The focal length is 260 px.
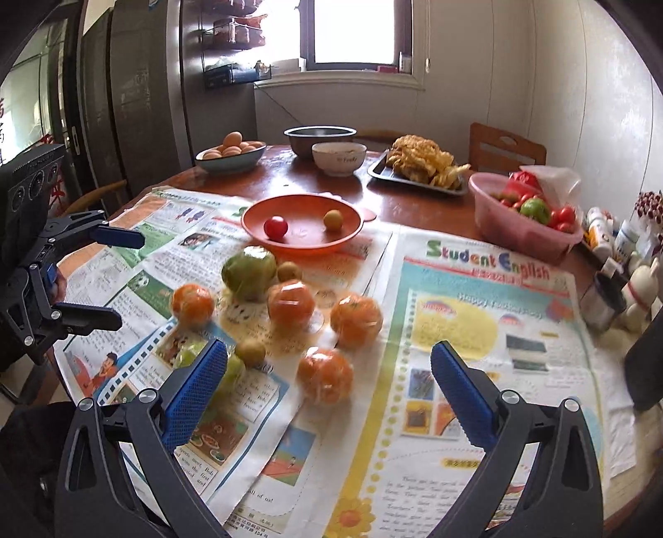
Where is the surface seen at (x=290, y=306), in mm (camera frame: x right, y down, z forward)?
(-28, 25, 189)

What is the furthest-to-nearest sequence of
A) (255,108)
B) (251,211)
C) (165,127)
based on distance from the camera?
1. (255,108)
2. (165,127)
3. (251,211)

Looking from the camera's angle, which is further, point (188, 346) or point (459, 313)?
point (459, 313)

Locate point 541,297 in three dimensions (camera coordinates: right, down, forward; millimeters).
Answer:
(258, 30, 227)

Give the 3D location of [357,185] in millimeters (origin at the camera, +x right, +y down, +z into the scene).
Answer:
(56, -170, 469)

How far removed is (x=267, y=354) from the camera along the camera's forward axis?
19.2 cm

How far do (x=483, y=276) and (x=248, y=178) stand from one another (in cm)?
48.7

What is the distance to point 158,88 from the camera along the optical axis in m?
0.606

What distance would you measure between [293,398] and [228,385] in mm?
47

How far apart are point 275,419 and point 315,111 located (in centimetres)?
140.4

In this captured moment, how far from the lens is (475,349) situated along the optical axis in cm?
18.8

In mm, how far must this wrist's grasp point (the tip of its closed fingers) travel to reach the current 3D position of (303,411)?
67

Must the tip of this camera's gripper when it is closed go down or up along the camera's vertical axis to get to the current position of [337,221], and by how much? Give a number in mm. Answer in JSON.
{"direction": "up", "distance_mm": 101}

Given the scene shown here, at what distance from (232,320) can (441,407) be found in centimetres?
18.8

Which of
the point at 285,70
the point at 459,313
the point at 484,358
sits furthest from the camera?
the point at 285,70

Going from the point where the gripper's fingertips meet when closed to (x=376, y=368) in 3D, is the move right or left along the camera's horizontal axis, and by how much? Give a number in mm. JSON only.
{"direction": "right", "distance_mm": 35}

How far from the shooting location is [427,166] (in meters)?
0.437

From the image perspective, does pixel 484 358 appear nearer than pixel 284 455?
No

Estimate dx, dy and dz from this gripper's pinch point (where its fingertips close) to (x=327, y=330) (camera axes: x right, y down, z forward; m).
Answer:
(-0.002, 0.012, 0.081)

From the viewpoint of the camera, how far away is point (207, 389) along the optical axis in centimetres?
8.6

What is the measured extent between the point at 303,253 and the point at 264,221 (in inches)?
4.05

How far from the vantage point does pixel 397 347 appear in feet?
0.643

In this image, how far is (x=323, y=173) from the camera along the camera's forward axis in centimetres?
52.3

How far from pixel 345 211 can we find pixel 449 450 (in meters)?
0.294

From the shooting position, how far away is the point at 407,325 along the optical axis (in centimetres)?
21.3

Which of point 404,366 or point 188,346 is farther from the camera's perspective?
point 404,366

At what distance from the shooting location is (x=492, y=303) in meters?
0.228
